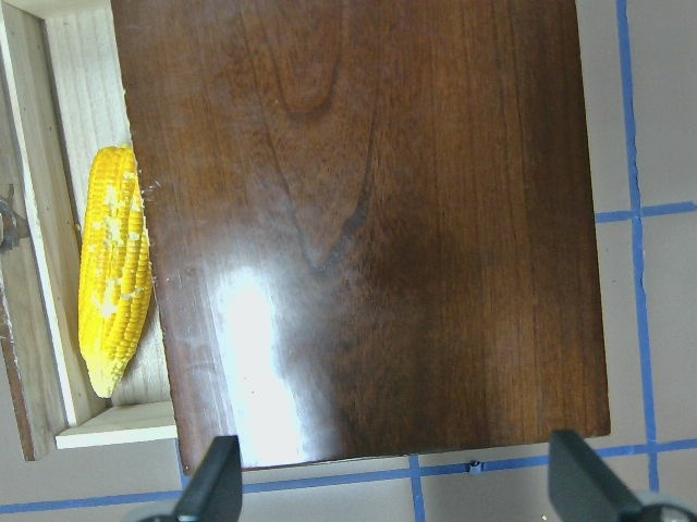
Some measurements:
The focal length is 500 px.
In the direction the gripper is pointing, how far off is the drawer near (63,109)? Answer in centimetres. roughly 24.0 cm
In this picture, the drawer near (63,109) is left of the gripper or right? left
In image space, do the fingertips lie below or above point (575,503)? above
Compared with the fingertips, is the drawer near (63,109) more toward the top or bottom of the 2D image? top
